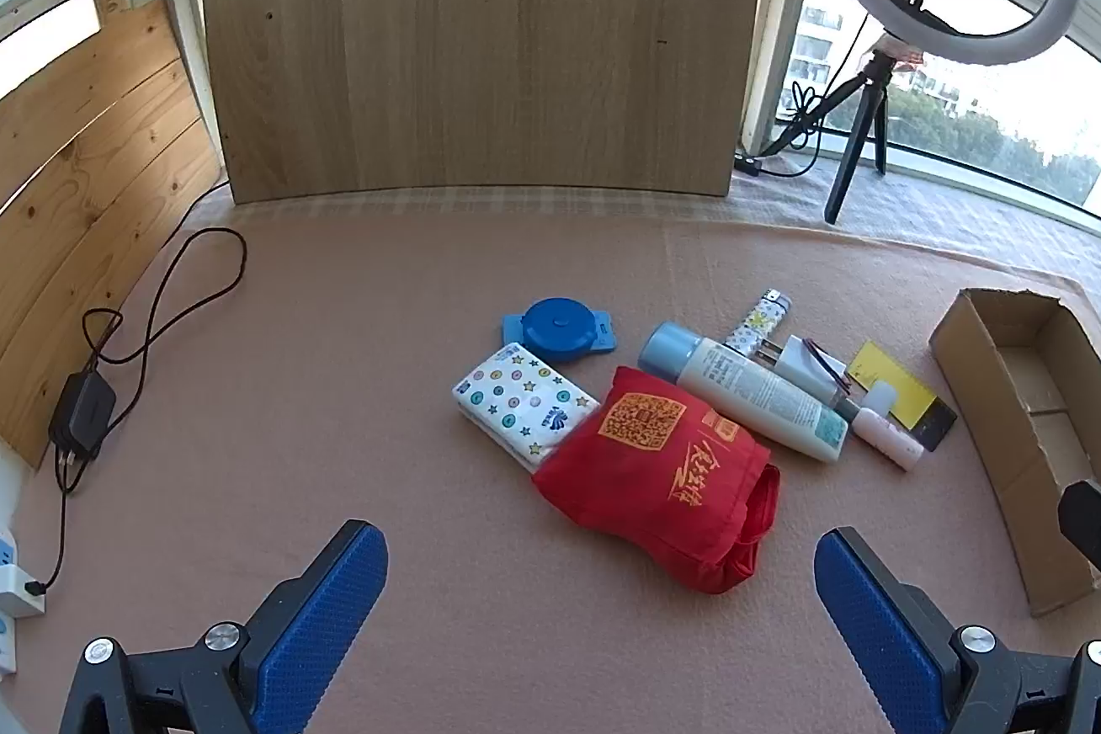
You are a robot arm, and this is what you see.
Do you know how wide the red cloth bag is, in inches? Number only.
4.6
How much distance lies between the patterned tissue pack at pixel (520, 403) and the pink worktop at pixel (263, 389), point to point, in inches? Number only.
7.9
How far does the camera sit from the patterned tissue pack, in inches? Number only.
11.6
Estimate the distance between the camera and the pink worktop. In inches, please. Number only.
12.6
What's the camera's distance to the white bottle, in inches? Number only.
12.2
